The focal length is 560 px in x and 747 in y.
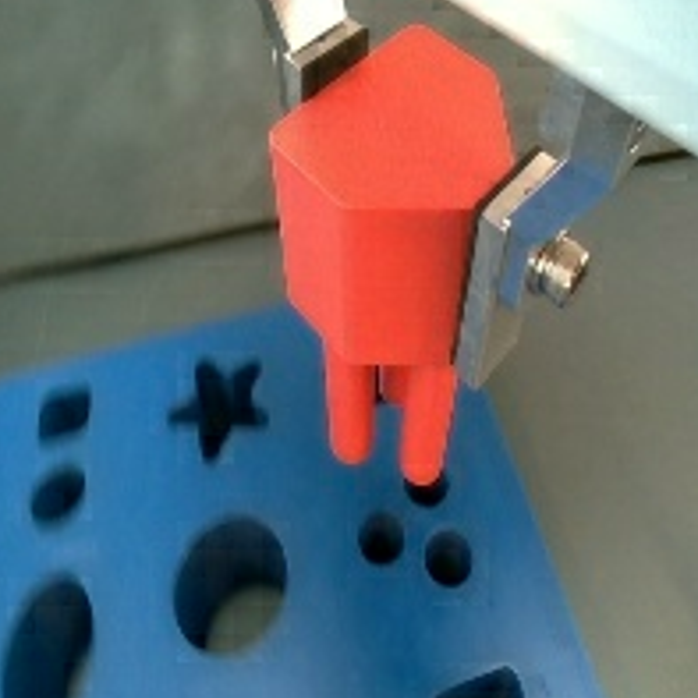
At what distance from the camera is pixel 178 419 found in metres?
0.26

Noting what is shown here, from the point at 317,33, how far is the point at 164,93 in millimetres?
269

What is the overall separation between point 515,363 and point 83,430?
235 millimetres

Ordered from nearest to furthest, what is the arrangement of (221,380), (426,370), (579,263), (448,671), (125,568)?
(579,263)
(426,370)
(448,671)
(125,568)
(221,380)

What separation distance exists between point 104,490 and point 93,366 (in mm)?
56

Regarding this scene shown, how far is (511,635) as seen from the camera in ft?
0.64

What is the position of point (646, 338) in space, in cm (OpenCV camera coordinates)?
(18.0, -0.5, 32.8)

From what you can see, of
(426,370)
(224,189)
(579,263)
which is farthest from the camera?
(224,189)

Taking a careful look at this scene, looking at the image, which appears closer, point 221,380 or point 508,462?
point 508,462

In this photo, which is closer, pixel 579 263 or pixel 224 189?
pixel 579 263

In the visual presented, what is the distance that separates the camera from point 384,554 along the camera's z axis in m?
0.23

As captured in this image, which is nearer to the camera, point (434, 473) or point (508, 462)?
point (434, 473)

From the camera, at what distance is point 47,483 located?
239 mm

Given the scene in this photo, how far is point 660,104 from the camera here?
0.07 metres

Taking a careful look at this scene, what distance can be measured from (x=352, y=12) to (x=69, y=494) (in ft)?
0.94

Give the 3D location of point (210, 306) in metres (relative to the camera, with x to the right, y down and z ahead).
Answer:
(-0.088, -0.020, 0.358)

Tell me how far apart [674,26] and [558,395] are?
0.26m

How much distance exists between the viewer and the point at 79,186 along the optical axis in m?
0.38

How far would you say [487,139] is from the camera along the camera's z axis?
0.429 feet

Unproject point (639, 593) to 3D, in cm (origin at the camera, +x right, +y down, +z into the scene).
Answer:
(13.5, 8.5, 24.9)

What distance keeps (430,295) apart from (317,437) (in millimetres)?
121

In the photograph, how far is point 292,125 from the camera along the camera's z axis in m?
0.14

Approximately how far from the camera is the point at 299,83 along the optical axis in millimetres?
137
